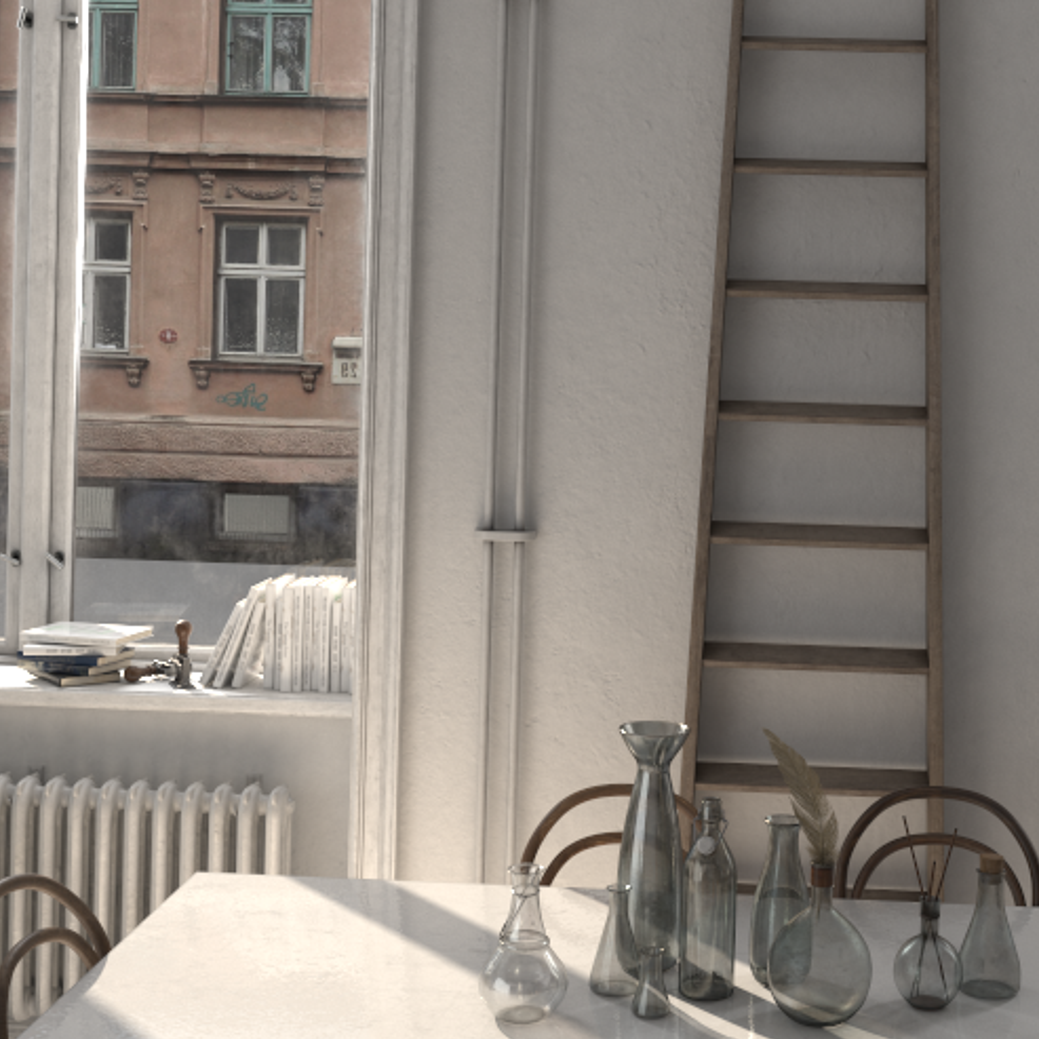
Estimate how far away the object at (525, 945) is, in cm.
277.1
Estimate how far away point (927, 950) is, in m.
2.811
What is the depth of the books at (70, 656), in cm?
437.3
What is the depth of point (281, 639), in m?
4.378
